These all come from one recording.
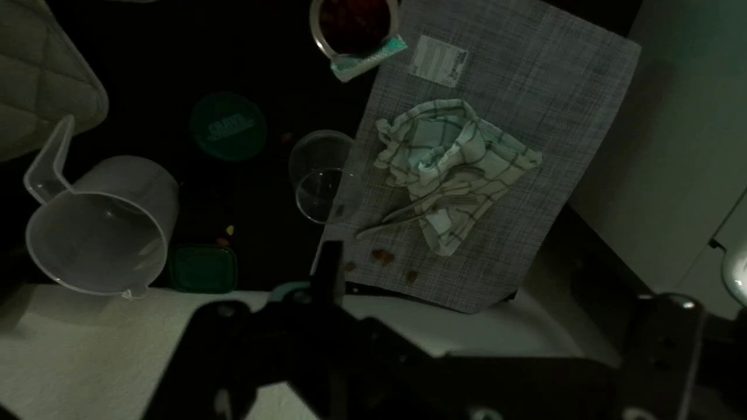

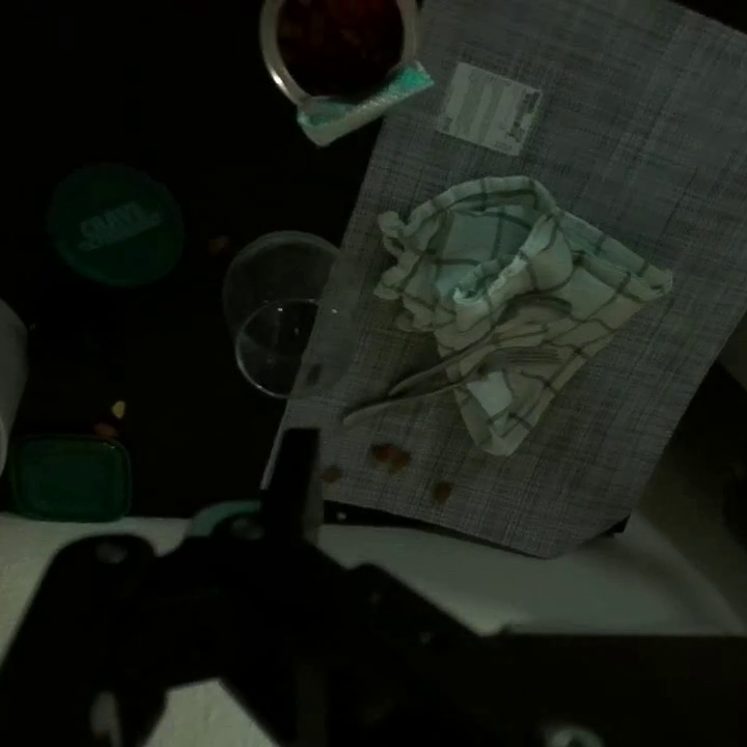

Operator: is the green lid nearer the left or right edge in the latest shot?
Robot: left
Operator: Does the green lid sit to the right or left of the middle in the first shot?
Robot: left
